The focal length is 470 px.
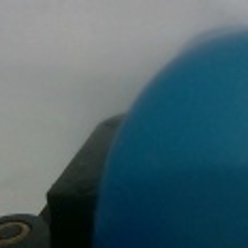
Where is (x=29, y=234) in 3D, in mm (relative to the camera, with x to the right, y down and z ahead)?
(-14, 17, 76)

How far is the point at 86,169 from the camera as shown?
9.0cm

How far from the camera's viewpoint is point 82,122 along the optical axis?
0.225 metres

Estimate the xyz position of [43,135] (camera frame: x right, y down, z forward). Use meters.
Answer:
(-0.036, 0.005, 0.229)

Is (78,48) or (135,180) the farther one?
(78,48)

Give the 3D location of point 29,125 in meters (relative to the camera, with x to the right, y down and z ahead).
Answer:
(-0.042, 0.000, 0.229)

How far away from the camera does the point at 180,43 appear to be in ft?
0.688

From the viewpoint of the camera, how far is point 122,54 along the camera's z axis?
21.5 cm

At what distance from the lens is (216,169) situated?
6.9cm

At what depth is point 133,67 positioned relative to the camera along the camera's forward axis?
0.708 feet

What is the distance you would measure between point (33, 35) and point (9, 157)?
5.8 centimetres

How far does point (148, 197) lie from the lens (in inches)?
2.87

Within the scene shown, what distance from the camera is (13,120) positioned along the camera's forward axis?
23.0 centimetres

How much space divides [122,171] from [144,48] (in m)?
0.142

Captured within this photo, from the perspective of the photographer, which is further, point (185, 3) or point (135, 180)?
point (185, 3)

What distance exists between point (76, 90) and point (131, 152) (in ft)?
0.481

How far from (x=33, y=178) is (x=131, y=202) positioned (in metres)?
0.165

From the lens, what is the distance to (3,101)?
0.751 feet

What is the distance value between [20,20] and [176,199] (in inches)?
6.66
